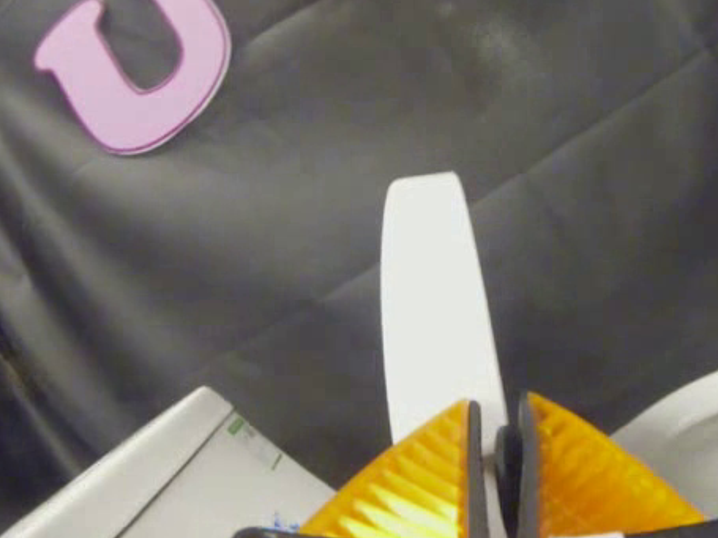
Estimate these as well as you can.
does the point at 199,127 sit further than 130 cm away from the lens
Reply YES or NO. NO
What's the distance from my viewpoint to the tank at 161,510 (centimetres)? 29.0
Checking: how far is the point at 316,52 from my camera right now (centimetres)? 63.0
